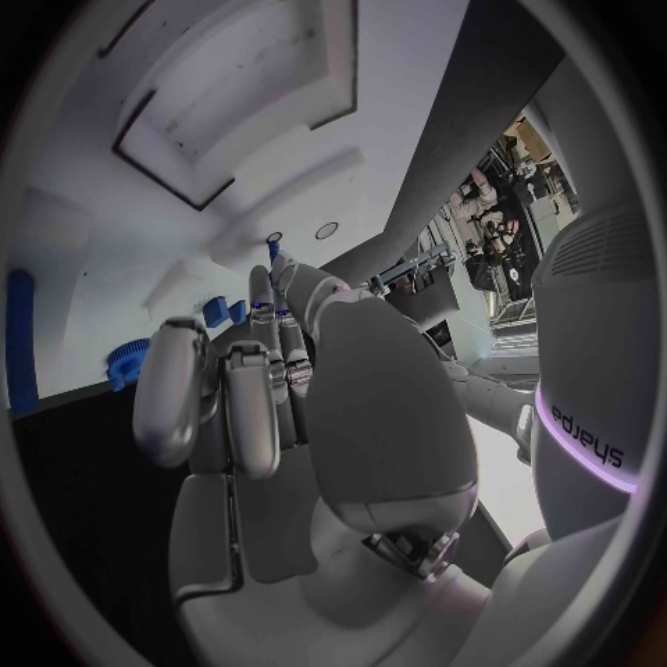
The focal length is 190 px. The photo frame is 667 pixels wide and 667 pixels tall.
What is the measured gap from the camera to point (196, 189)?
47 mm

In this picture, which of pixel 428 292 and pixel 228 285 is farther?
pixel 428 292

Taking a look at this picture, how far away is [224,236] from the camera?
0.324 ft

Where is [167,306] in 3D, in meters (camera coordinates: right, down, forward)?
(-0.128, -0.017, 0.116)

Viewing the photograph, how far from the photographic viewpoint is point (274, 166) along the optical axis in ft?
0.248

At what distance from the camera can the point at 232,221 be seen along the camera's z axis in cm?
9.3

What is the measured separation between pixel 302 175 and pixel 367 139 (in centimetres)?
4.2

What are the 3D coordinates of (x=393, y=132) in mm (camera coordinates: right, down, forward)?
(40, -97, 84)

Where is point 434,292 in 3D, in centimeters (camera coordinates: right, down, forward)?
(84.6, -25.4, 132.8)

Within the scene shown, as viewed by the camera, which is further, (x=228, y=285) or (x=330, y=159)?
(x=228, y=285)

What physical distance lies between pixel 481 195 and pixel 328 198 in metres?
2.585

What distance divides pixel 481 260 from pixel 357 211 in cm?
288.8

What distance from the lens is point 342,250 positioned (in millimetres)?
234

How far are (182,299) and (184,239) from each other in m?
0.057

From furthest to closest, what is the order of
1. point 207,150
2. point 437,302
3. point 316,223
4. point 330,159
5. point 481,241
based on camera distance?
1. point 481,241
2. point 437,302
3. point 316,223
4. point 330,159
5. point 207,150

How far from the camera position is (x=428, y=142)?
0.105 m

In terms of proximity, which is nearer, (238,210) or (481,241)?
(238,210)

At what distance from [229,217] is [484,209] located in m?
2.732

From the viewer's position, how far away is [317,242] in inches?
6.59

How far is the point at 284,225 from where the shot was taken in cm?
11.7

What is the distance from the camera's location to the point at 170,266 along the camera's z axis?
0.089 m

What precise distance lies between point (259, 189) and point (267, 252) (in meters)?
0.055

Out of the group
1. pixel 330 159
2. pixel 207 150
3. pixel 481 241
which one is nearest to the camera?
pixel 207 150
